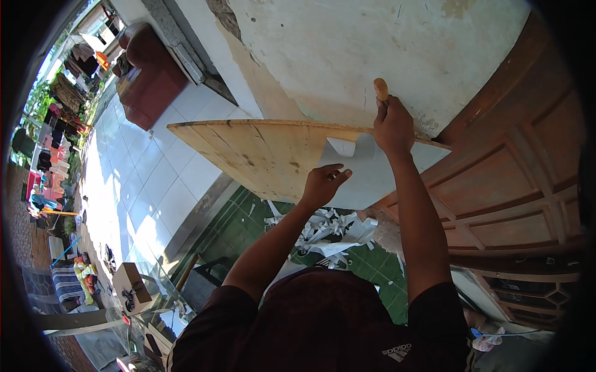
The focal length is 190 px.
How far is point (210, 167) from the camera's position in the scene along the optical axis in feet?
4.696

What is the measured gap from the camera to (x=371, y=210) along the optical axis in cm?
143.4

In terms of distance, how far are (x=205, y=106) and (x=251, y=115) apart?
1.817 feet

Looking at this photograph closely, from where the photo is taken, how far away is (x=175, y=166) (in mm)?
1467

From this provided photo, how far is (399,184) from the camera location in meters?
0.357

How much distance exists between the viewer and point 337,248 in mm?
1355

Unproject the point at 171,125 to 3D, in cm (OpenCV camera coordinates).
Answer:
(-38.2, -18.7, 45.9)

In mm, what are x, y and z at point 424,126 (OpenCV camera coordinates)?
(310, -153, 381)

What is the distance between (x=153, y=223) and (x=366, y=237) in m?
1.894

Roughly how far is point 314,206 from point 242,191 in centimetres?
119.4

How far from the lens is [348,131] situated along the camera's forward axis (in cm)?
40.2

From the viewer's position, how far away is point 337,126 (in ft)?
1.305

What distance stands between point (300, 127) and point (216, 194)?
1156 mm

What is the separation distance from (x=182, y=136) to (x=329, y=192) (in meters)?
0.483

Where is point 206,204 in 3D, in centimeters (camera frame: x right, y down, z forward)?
(-71.2, 12.2, 134.6)

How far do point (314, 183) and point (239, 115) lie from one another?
1360mm

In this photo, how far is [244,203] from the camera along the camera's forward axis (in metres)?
1.594

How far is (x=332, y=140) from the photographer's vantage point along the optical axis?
44.2 cm
